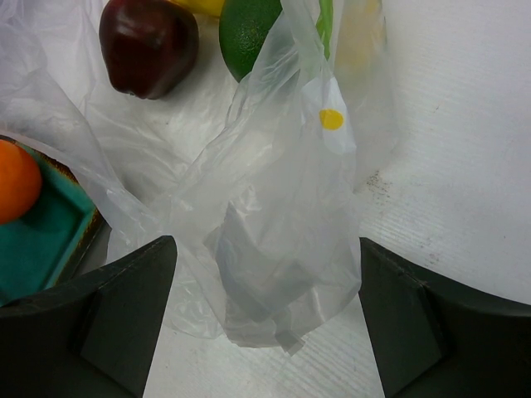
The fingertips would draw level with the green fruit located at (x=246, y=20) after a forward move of 13.9 cm.
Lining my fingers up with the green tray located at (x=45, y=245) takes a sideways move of 20.3 cm left.
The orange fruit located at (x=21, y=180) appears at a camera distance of 28.7 cm.
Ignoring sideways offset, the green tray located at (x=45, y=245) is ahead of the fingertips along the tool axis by 8.1 cm.
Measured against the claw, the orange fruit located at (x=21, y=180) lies left.
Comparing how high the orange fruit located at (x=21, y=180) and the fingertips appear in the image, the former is higher.
